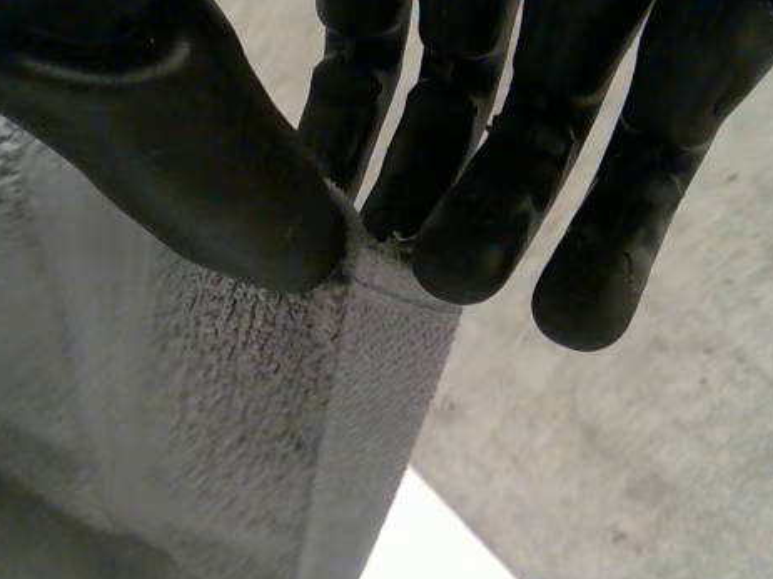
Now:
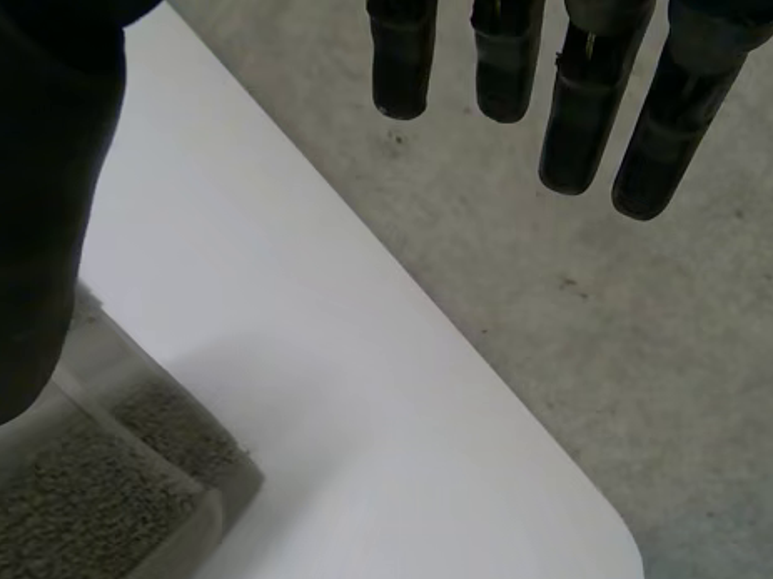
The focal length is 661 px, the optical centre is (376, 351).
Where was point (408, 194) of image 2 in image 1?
[462, 453]
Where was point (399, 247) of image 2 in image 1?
[457, 502]
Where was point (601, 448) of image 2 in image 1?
out of view
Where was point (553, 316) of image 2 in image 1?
[610, 568]
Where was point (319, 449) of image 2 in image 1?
out of view
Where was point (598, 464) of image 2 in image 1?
out of view
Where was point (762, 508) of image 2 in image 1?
out of view
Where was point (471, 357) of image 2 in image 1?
out of view
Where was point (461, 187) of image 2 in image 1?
[511, 448]
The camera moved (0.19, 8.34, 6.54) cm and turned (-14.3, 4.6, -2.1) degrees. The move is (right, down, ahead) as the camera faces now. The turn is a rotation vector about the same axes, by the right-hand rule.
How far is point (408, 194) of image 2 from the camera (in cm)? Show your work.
Same point in image 1: (462, 453)
Lens distortion: small
With the camera's turn undone = (462, 453) rotated by (14.3, -4.6, 2.1) degrees = (407, 289)
Parallax in y = 289 − 194 = 95 px
Pixels from centre = 289 − 351 = -62 px
Depth = (focal length × move down − pixels from centre × move ahead) ÷ parallax = (661 × 8.34 − (-62) × 6.54) ÷ 95 = (5512.74 − (-405.48)) ÷ 95 = 5918.22 ÷ 95 = 62.3 cm
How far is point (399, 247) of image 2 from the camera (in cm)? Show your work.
Same point in image 1: (457, 502)
Lens distortion: small
With the camera's turn undone = (457, 502) rotated by (14.3, -4.6, 2.1) degrees = (400, 336)
Parallax in y = 336 − 247 = 89 px
Pixels from centre = 336 − 351 = -15 px
Depth = (focal length × move down − pixels from centre × move ahead) ÷ parallax = (661 × 8.34 − (-15) × 6.54) ÷ 89 = (5512.74 − (-98.1)) ÷ 89 = 5610.84 ÷ 89 = 63.0 cm
